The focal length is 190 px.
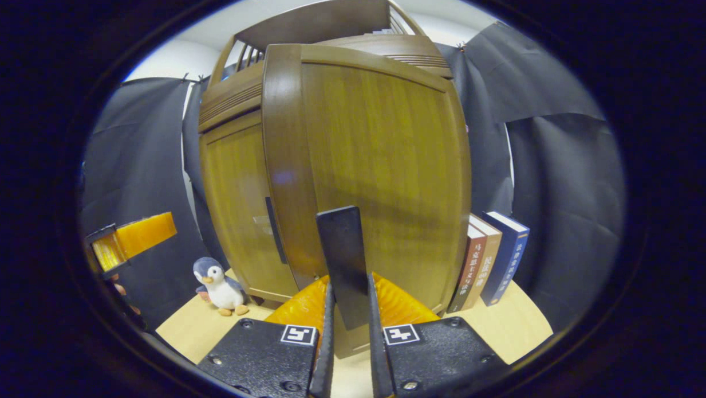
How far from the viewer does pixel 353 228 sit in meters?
0.129

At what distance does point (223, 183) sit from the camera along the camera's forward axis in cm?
32.9

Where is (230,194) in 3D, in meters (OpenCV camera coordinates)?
(-0.265, -0.013, 0.333)

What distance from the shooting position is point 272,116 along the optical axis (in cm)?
12.7

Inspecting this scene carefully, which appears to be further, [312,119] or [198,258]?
[198,258]

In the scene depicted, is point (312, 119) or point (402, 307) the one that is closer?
point (402, 307)

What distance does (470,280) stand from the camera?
341 mm

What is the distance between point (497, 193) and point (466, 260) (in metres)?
0.807

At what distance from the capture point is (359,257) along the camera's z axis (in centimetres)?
13.2

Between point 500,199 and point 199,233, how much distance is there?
1.666m

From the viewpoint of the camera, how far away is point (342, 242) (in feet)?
0.414

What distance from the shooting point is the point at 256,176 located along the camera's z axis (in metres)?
0.315

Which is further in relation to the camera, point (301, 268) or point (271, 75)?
point (301, 268)

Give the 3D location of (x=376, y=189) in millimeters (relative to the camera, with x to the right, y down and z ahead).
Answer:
(24, -11, 183)

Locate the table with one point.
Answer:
(521, 322)

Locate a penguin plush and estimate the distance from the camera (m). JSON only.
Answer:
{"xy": [220, 287], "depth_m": 0.396}

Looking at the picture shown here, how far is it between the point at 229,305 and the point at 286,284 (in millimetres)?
292

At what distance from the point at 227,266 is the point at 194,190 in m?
0.470

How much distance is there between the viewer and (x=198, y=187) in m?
0.645
